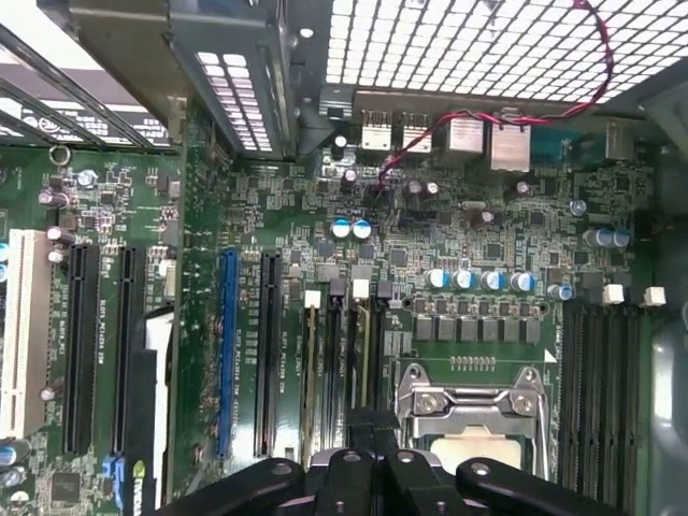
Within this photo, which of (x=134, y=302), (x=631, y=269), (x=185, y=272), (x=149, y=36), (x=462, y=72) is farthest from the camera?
(x=631, y=269)

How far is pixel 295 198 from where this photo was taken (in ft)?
0.64

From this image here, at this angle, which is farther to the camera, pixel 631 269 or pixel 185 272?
pixel 631 269

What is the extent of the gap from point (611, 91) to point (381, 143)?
0.09 metres

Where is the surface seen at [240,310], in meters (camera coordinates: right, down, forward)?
(-0.046, 0.021, 0.194)

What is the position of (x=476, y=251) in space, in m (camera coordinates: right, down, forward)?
(0.064, -0.006, 0.201)

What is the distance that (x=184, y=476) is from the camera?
0.435 ft

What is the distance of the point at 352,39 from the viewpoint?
0.416ft

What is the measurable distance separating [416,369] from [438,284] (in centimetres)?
4.1

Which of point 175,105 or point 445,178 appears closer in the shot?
point 175,105

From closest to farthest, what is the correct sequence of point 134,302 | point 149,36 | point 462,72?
1. point 149,36
2. point 462,72
3. point 134,302

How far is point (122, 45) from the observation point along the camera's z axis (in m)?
0.10

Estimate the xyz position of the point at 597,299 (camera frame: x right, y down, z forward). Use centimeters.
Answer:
(11.1, 1.5, 18.4)

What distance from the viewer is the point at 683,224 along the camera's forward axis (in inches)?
7.52

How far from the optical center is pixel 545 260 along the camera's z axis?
8.03 inches

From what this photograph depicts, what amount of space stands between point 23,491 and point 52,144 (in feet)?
0.50

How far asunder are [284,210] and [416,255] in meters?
0.07

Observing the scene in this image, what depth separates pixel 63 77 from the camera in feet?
0.39

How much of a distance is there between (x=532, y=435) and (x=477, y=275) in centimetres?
7.8

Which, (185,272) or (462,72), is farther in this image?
(462,72)

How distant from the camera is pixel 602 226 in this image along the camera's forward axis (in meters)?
0.21

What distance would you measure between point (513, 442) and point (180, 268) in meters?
0.17

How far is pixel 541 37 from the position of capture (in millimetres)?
122
